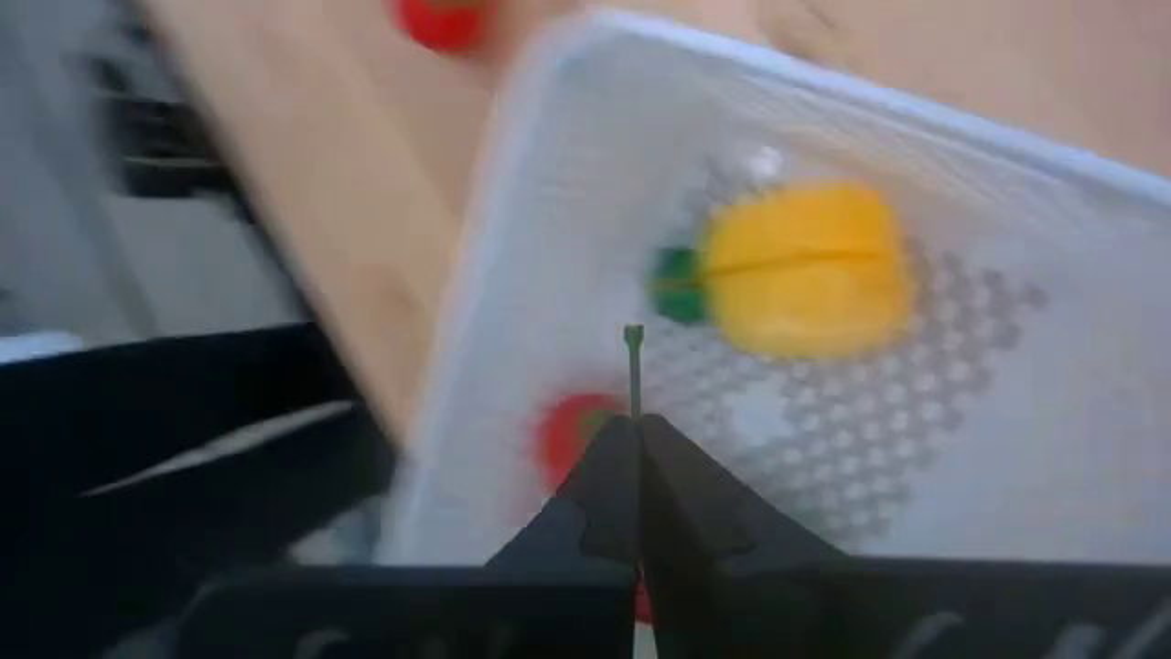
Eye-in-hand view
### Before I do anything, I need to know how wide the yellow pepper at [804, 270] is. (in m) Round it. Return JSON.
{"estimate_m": 0.06}

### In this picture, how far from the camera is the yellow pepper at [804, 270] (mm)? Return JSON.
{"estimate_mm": 148}

